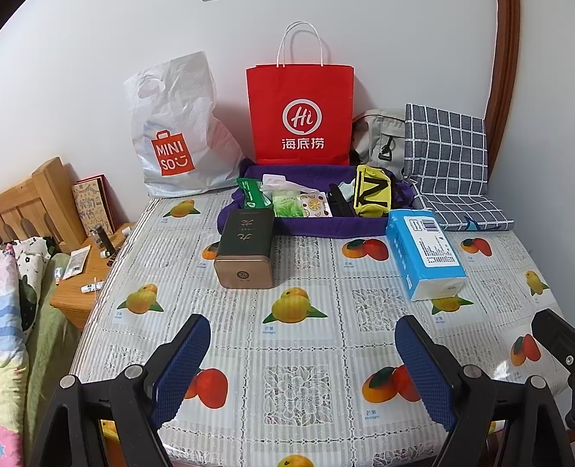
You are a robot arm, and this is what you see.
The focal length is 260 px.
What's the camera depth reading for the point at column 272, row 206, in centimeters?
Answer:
Estimated at 48.5 cm.
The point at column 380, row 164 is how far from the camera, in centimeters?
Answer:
I'd estimate 58.6 cm.
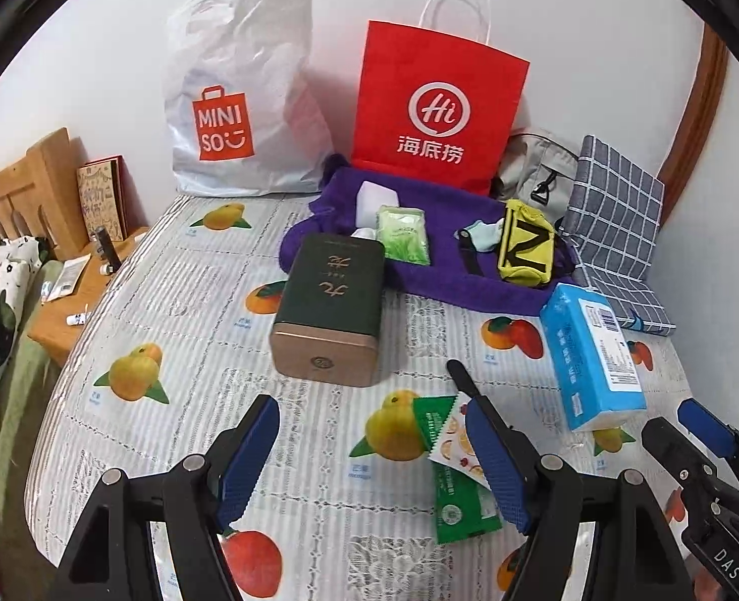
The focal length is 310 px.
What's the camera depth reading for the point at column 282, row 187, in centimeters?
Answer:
Estimated at 40.1 cm.
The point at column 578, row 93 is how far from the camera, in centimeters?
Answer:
I'd estimate 38.8 cm.
